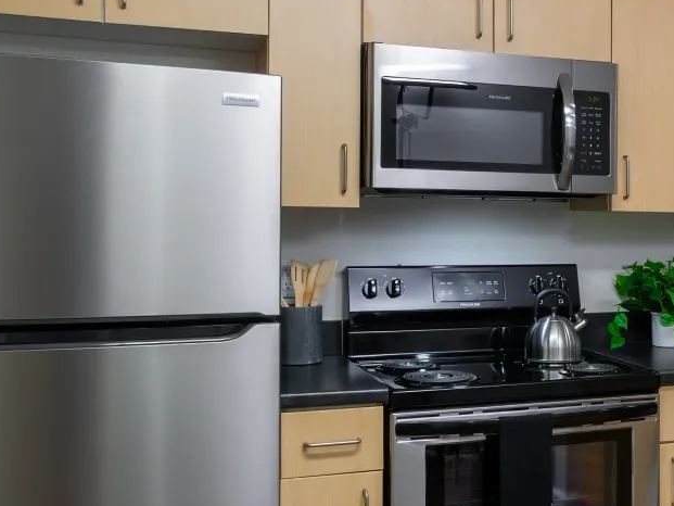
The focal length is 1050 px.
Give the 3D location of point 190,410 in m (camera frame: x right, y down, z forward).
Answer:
(-0.29, 0.34, 2.31)

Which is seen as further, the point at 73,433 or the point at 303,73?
the point at 303,73

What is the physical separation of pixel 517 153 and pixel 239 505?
1.24 meters

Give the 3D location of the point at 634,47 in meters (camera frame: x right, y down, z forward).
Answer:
(0.88, -0.61, 3.07)

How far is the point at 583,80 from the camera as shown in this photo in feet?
9.77

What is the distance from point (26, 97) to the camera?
7.43 ft

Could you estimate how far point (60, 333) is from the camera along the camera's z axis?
2311mm

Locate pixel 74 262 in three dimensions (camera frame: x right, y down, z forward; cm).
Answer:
(-50, 3, 227)

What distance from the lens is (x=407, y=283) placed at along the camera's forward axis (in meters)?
3.14

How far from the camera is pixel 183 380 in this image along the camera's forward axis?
2307 millimetres

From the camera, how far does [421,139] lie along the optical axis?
2869 millimetres

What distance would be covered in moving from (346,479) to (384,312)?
0.71 metres

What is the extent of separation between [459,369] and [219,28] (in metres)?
1.07

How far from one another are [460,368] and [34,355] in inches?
45.7

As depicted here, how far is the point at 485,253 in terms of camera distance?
129 inches

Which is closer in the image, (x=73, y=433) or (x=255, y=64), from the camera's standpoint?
(x=73, y=433)

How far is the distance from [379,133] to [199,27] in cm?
50

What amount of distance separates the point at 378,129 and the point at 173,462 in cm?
103

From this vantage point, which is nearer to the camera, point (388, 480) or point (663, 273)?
point (388, 480)

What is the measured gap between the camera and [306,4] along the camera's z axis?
286cm

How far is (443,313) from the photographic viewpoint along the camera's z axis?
316cm
